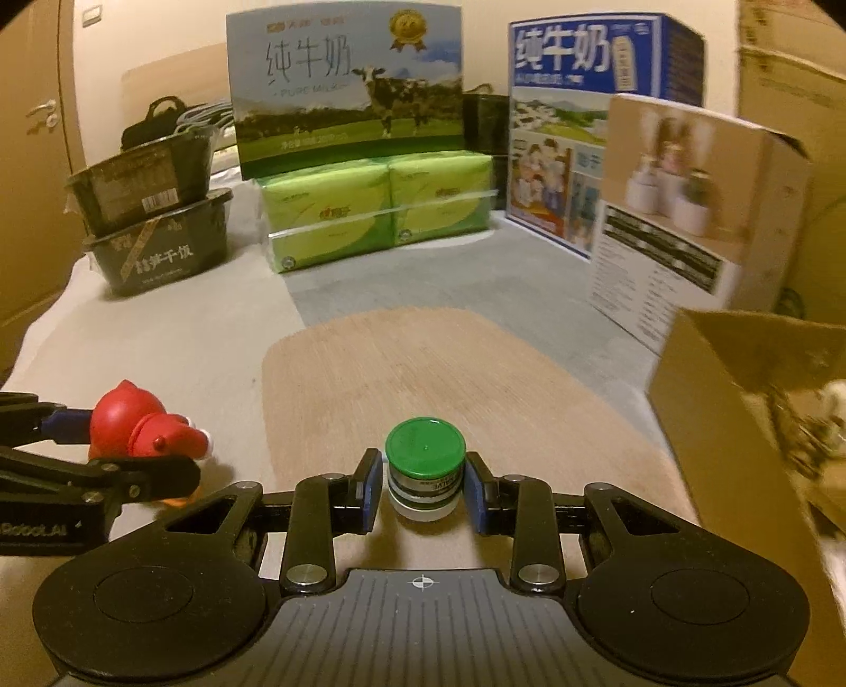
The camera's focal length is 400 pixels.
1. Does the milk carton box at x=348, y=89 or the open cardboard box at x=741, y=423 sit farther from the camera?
the milk carton box
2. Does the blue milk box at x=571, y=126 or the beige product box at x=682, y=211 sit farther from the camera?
the blue milk box
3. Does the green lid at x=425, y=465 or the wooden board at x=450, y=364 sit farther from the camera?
the wooden board
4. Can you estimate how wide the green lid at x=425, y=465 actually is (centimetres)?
2.6 cm
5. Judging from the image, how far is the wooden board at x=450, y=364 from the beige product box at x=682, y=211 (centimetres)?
19.0 cm
